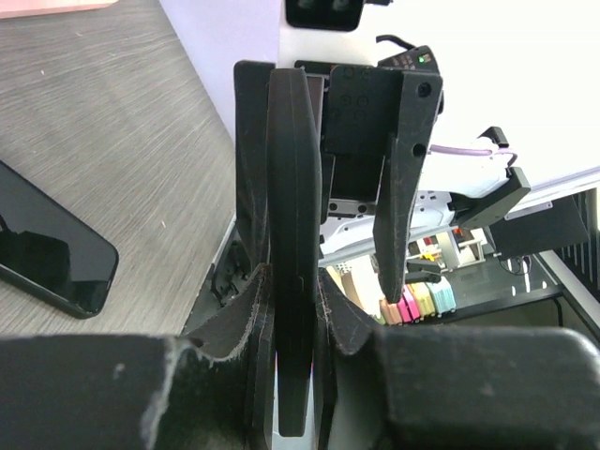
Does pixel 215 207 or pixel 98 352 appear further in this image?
pixel 215 207

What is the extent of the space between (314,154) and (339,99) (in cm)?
14.2

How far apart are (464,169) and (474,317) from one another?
4.809m

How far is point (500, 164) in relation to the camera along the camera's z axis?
43.1cm

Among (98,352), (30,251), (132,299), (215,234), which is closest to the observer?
(98,352)

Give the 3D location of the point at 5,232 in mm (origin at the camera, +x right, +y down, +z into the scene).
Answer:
(-208, 4, 256)

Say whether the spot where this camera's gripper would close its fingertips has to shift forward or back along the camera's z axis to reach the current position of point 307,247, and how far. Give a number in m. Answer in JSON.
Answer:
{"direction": "back", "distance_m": 0.056}

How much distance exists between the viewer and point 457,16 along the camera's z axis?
63.3cm

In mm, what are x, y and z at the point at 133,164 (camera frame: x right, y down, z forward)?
(-198, -74, 434)

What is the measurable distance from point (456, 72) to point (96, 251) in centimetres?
67.5

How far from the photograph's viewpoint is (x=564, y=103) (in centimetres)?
71.7

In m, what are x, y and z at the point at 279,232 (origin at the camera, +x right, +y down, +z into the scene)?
(-0.005, 0.001, 0.092)

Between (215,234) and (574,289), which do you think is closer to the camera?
(215,234)

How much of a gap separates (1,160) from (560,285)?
16.734 feet

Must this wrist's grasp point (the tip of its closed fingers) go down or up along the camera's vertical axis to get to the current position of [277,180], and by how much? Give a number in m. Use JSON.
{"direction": "up", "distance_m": 0.029}

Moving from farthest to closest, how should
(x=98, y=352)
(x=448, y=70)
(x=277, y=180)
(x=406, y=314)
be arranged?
(x=406, y=314), (x=448, y=70), (x=277, y=180), (x=98, y=352)

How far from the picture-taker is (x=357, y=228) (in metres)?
0.519

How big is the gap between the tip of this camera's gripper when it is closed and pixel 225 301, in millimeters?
393

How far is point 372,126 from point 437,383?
20.5 cm

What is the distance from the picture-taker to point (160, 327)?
1.282 feet

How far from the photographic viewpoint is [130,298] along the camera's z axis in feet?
1.192

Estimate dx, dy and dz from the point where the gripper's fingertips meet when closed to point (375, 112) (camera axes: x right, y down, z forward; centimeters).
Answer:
(4.7, -8.5, 6.7)

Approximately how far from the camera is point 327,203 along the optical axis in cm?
24.6

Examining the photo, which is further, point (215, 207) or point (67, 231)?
point (215, 207)

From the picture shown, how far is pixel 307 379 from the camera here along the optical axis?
114 mm

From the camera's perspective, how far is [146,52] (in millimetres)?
542

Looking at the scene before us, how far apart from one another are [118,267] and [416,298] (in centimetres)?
466.0
